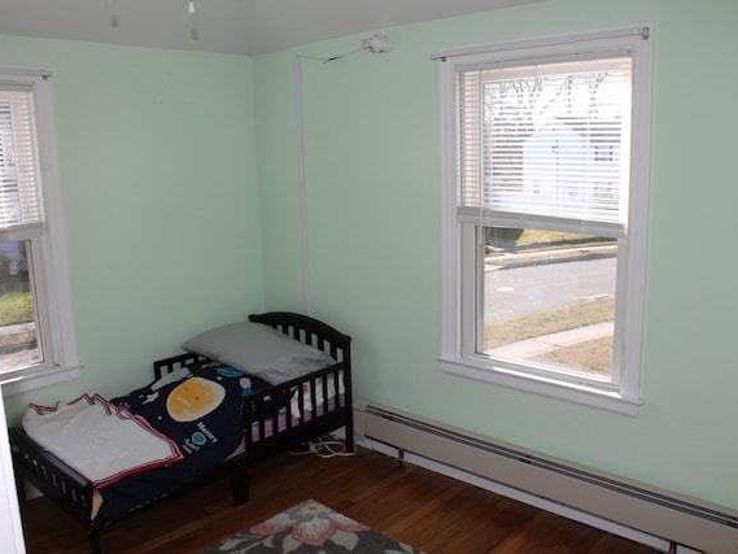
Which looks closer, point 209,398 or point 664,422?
point 664,422

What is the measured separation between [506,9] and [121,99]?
80.7 inches

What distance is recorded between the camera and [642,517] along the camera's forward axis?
2917 millimetres

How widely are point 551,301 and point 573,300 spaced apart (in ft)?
0.39

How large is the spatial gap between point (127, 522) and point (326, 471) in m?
1.04

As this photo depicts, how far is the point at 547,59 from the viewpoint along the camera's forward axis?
3015mm

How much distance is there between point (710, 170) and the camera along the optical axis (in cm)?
264

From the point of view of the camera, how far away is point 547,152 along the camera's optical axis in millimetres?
3126

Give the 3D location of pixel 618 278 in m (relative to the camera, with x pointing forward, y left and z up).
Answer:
(3.01, -1.07, -0.01)

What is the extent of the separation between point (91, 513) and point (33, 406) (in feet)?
2.80

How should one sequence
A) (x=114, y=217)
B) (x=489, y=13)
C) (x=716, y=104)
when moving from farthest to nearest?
(x=114, y=217)
(x=489, y=13)
(x=716, y=104)

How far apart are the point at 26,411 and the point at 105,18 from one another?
1.99 metres

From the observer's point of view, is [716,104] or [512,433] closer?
[716,104]

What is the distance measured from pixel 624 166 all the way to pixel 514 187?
1.75ft

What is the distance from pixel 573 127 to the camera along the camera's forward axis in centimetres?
303

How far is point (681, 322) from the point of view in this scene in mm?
2796

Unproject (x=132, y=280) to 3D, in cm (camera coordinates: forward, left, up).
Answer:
(390, 132, -2)

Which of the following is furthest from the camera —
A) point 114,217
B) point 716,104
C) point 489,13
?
point 114,217

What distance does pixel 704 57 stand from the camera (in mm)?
2591

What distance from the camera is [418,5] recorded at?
10.9 ft

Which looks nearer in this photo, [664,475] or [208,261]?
[664,475]

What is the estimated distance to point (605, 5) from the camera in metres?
2.79

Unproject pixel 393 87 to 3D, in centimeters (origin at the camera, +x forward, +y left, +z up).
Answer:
(362, -13, 98)
